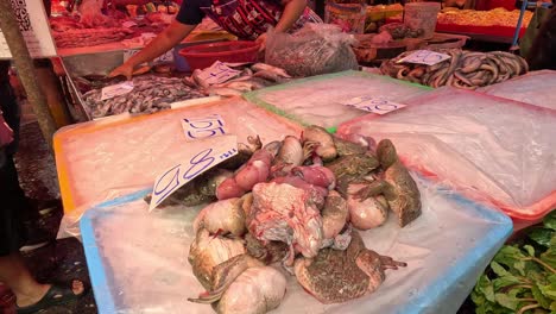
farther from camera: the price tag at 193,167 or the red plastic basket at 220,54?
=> red plastic basket
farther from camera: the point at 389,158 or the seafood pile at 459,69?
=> seafood pile at 459,69
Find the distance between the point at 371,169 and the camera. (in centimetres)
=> 87.9
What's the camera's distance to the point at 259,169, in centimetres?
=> 79.9
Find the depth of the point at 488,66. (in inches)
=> 59.1
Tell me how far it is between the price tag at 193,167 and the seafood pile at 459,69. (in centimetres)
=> 106.2
